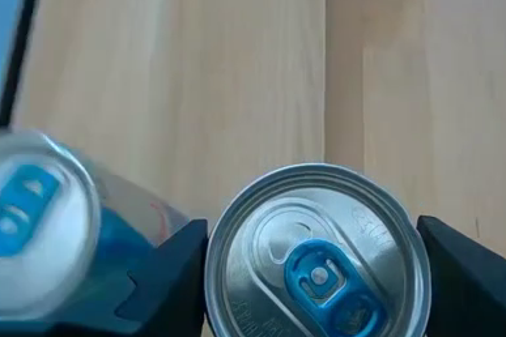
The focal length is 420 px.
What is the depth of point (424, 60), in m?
0.311
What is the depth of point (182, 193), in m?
0.249
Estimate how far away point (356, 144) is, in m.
0.296
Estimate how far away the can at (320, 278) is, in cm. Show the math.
True span ≈ 4.7 cm
Edges: (205, 278), (429, 278)
Apparent span = 429 - 205 = 224 px
Depth = focal length · true span / apparent span = 420 · 4.7 / 224 = 8.8 cm
